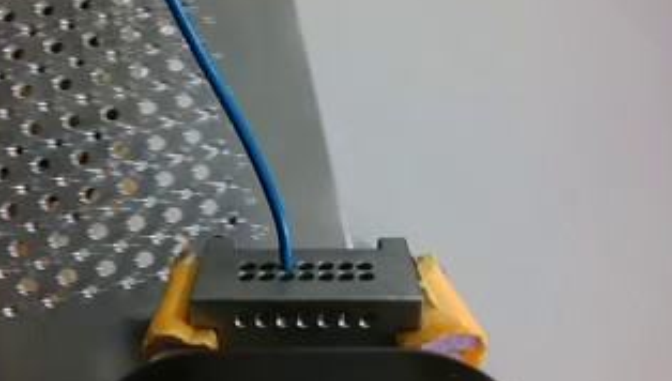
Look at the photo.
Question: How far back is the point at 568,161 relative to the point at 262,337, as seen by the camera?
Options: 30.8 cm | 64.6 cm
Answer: 30.8 cm

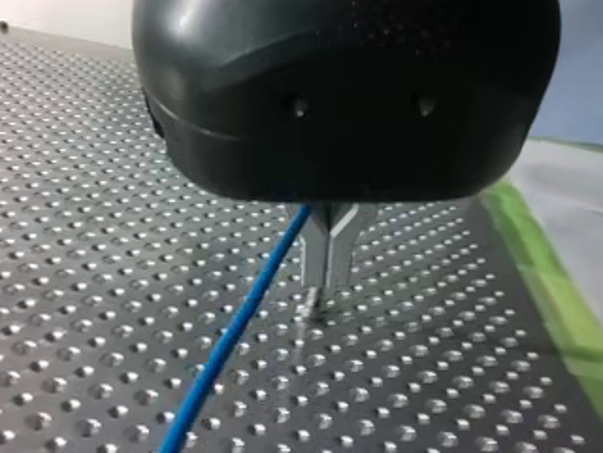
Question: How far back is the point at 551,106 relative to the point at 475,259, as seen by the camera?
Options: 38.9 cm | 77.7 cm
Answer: 38.9 cm

